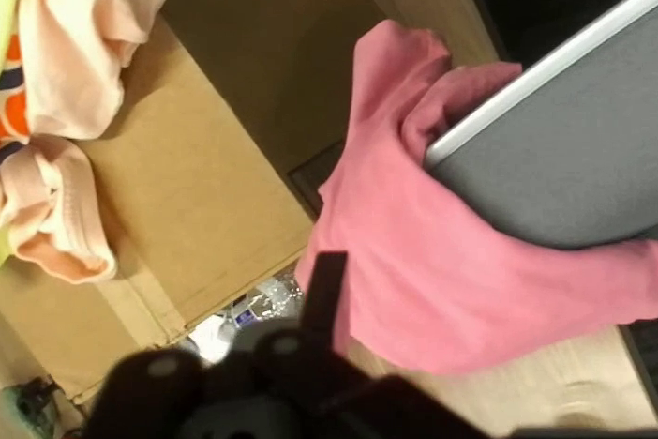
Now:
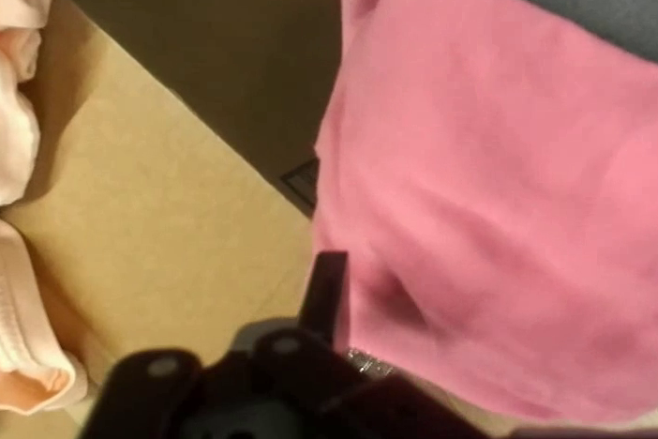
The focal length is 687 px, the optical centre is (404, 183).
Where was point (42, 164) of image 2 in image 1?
[118, 119]
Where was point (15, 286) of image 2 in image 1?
[82, 197]
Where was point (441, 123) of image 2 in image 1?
[387, 223]
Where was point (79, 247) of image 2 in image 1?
[132, 179]
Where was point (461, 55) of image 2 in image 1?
[404, 197]
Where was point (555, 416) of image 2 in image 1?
[418, 367]
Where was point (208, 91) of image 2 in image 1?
[248, 101]
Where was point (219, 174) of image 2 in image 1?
[246, 162]
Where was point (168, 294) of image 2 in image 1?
[191, 226]
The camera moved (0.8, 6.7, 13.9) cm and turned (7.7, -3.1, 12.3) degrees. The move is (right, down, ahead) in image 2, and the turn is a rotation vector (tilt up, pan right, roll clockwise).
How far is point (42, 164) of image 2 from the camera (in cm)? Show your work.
Match in image 1: (118, 119)
Lens distortion: small
With the camera's turn undone = (118, 119) rotated by (-7.7, 3.1, -12.3) degrees = (163, 269)
Shift in x = 163 − 42 = 121 px
Pixels from centre = 163 − 404 = -241 px
Depth = (focal length × move right − pixels from centre × move ahead) / shift = (687 × 0.8 − (-241) × 13.9) / 121 = (549.6 − (-3349.9)) / 121 = 3899.5 / 121 = 32.2 cm
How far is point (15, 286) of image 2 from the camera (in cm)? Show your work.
Match in image 1: (82, 197)
Lens distortion: small
With the camera's turn undone = (82, 197) rotated by (-7.7, 3.1, -12.3) degrees = (141, 353)
Shift in x = 141 − 15 = 126 px
Pixels from centre = 141 − 404 = -263 px
Depth = (focal length × move right − pixels from centre × move ahead) / shift = (687 × 0.8 − (-263) × 13.9) / 126 = (549.6 − (-3655.7)) / 126 = 4205.3 / 126 = 33.4 cm
